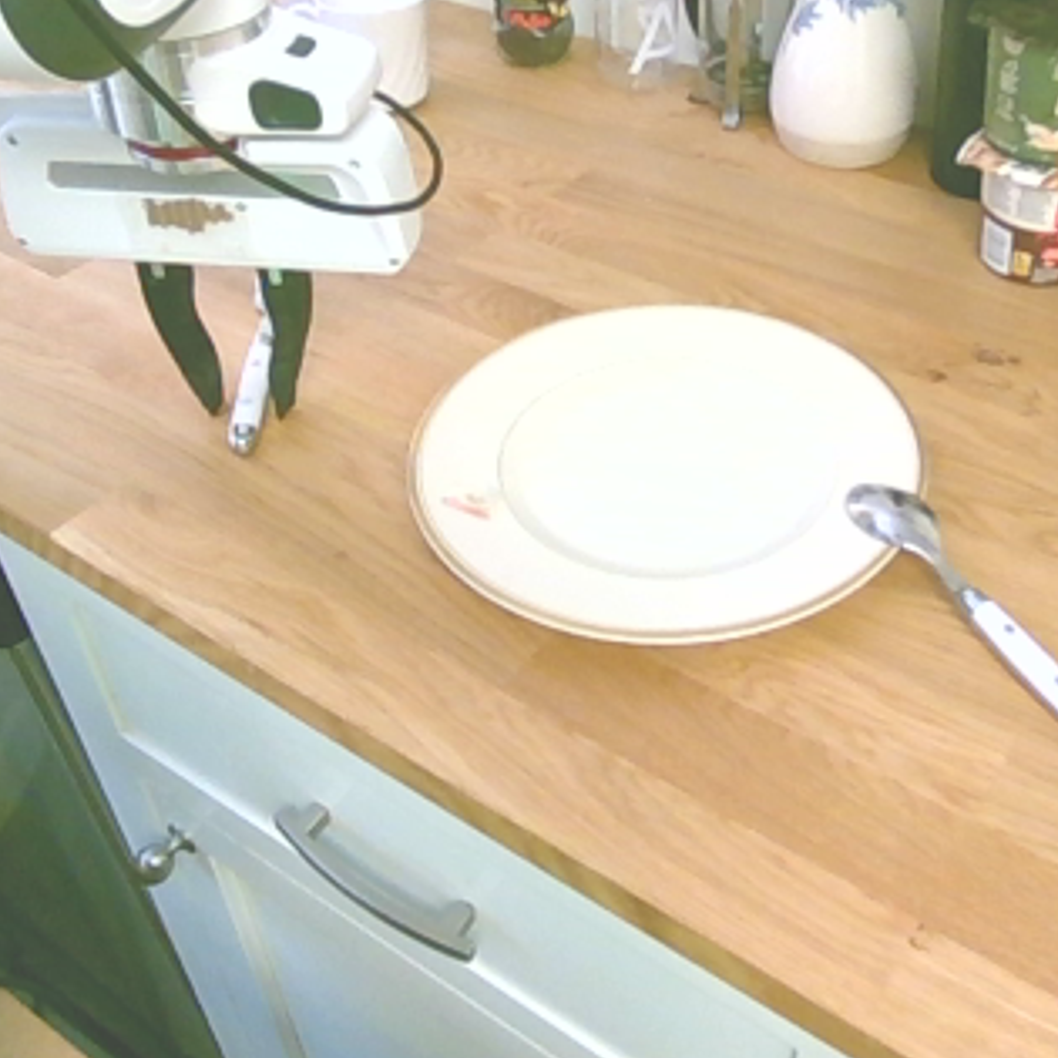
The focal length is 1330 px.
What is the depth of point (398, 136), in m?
0.633
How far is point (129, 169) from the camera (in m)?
0.625
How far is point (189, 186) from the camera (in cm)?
62.7
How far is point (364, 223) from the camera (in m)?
0.626
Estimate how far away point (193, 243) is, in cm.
64.2
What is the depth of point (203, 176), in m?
0.623
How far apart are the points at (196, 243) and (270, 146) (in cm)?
7.7
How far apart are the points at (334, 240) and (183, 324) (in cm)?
10.7
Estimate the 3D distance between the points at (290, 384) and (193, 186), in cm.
11.8
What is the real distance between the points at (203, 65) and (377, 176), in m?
0.087
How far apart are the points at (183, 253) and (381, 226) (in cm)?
10.4
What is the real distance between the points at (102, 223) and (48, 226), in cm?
2.8
